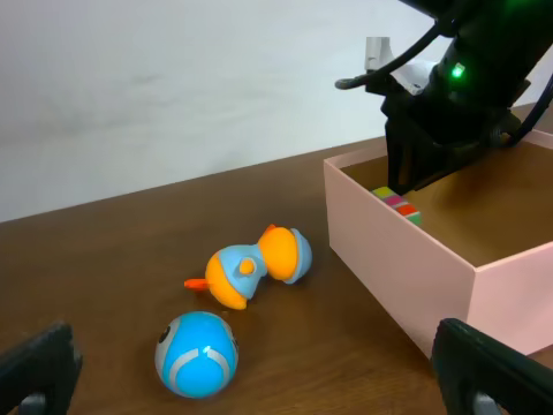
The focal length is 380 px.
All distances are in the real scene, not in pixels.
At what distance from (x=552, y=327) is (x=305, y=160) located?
417 mm

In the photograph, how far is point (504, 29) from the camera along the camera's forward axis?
23.5cm

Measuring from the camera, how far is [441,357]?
3.71 inches

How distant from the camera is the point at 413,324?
0.954ft

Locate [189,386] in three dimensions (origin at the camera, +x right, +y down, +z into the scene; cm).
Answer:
(-5.8, 12.0, 24.6)

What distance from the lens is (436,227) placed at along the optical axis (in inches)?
16.33

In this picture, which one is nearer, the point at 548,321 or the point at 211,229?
the point at 548,321

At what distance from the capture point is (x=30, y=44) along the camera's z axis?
48.1cm

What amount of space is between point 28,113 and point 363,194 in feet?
1.62

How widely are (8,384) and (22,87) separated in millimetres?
567

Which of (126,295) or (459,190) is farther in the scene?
(459,190)

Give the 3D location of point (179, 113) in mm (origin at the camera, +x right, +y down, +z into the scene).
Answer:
(-150, -144, 568)

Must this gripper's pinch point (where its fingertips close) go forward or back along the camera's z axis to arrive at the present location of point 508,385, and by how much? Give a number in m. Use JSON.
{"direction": "back", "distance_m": 0.025}

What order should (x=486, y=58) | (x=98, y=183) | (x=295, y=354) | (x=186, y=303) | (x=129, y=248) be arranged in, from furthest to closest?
(x=98, y=183) > (x=129, y=248) > (x=186, y=303) > (x=295, y=354) > (x=486, y=58)

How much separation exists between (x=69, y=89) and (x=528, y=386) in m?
0.60

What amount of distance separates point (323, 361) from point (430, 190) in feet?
0.75

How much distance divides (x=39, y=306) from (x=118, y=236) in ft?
0.43

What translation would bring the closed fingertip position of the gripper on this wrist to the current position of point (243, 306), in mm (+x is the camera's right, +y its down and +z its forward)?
(-25, 56, 244)

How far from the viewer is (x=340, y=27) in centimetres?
56.7

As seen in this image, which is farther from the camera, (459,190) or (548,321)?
(459,190)

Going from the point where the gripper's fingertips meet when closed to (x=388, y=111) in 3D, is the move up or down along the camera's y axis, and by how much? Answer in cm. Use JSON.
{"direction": "up", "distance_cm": 11.2}

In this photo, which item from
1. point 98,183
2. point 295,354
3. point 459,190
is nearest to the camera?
point 295,354

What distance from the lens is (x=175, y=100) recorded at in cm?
55.9

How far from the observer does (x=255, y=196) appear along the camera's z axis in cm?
53.8

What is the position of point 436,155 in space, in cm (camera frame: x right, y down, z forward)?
(11.9, -3.9, 28.5)

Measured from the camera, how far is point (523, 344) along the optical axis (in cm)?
26.3

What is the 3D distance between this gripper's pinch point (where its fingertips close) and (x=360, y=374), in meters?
0.21
